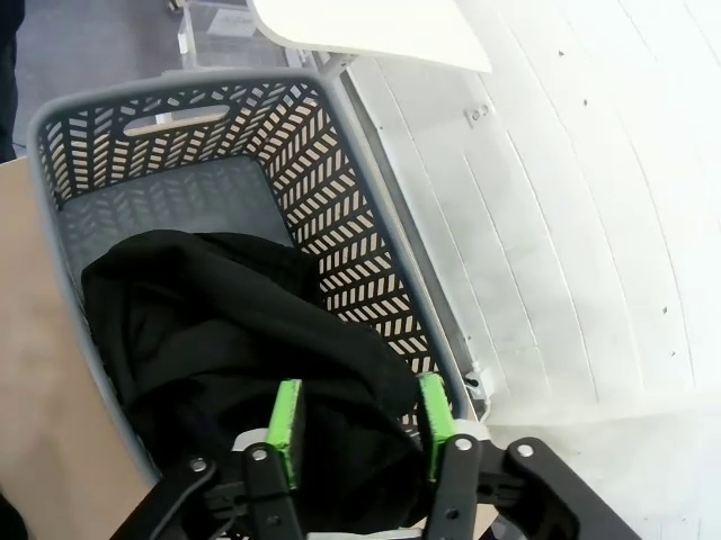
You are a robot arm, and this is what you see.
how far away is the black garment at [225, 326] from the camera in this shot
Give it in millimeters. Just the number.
175
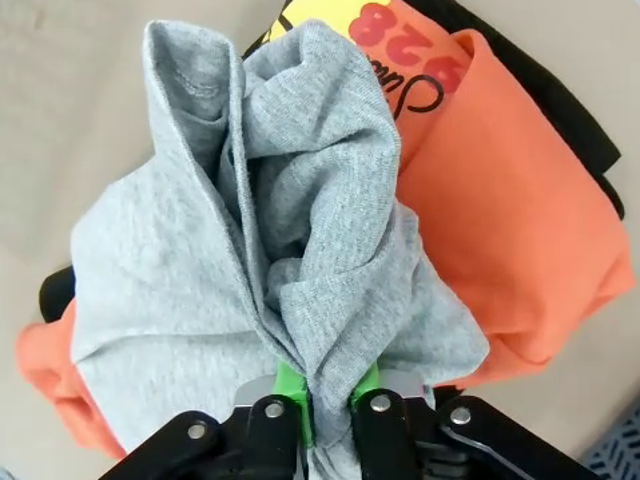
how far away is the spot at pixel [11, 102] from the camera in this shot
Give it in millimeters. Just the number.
254
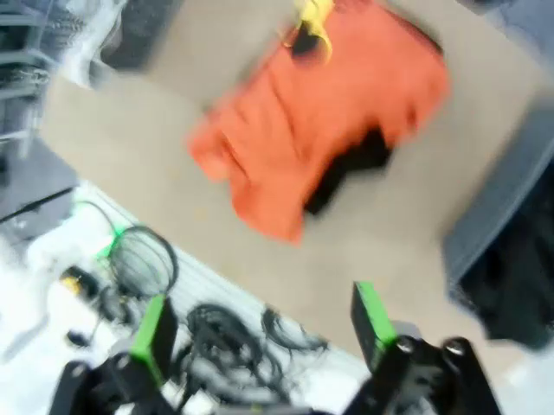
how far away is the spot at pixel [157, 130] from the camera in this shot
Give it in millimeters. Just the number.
500
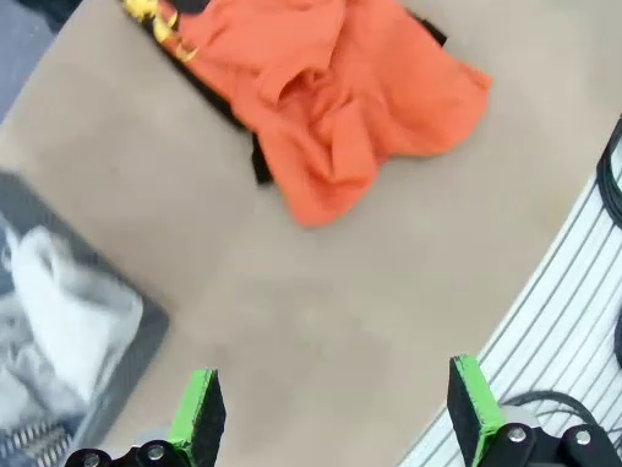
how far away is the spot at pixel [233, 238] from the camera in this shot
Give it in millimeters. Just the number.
421
